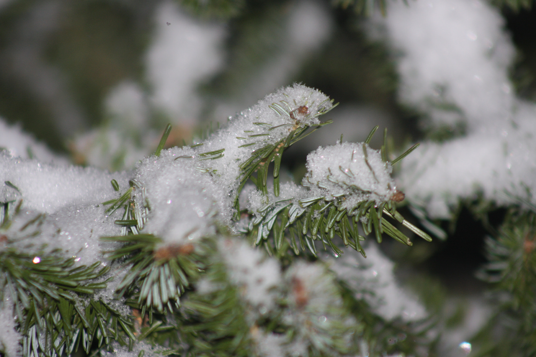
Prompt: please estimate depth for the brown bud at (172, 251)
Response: 14.2 cm

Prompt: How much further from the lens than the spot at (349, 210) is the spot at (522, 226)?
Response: 7.6 cm

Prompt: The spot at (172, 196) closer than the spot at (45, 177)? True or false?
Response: true

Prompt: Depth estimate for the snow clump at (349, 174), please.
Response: 16.1 cm

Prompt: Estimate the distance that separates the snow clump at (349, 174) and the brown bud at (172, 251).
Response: 8.2 cm

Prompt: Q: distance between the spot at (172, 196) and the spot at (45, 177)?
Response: 8.1 cm

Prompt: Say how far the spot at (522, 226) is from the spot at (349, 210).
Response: 15.4 cm

